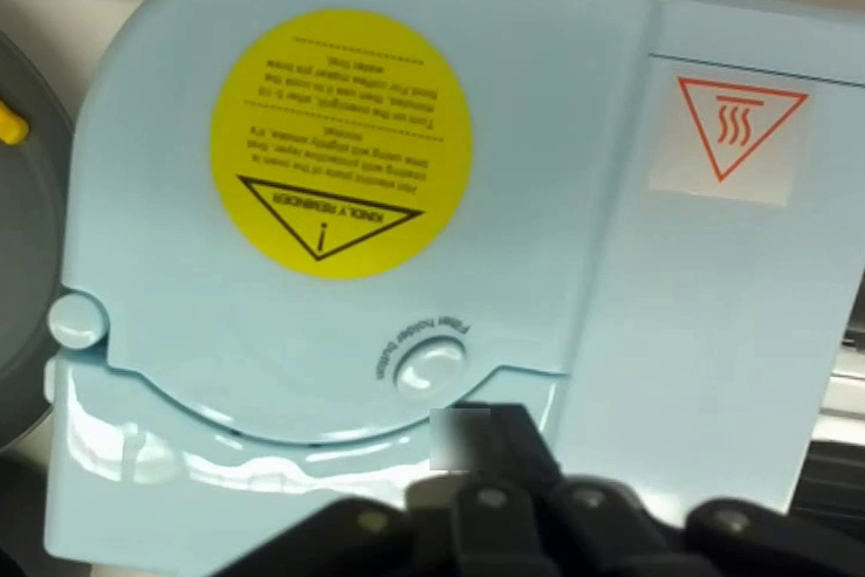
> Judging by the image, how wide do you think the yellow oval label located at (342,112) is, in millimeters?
Approximately 65 mm.
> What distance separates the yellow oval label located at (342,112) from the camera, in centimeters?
Approximately 21.1 cm.
